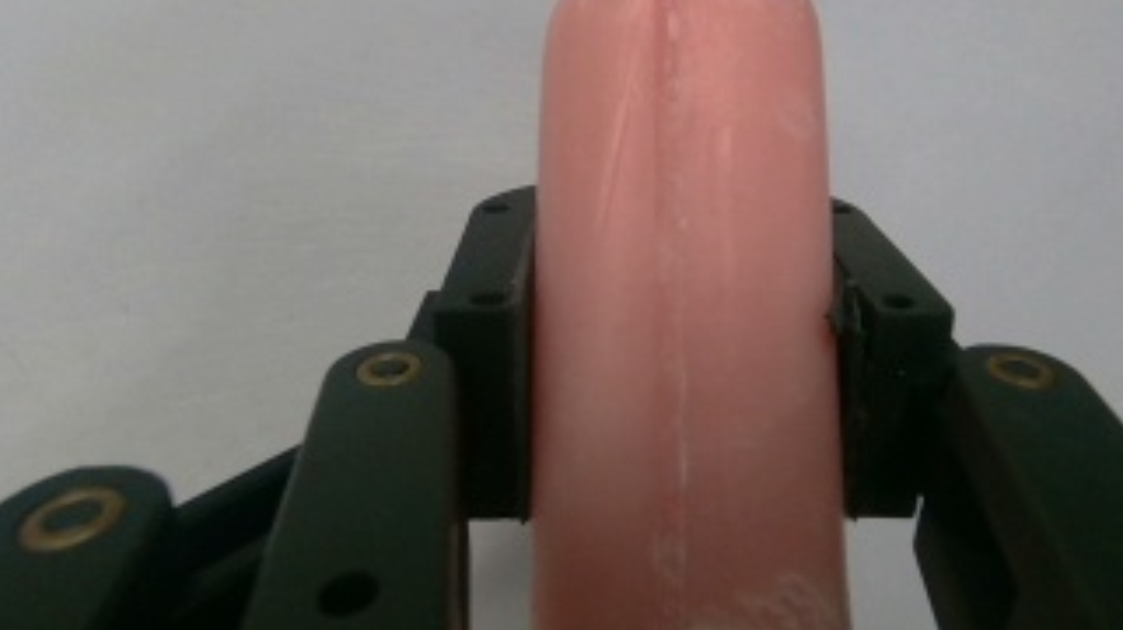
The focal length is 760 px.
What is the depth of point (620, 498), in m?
0.076
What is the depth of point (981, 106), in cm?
17.2
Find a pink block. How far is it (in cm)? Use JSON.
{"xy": [690, 593], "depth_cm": 7.2}
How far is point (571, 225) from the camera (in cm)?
8.4
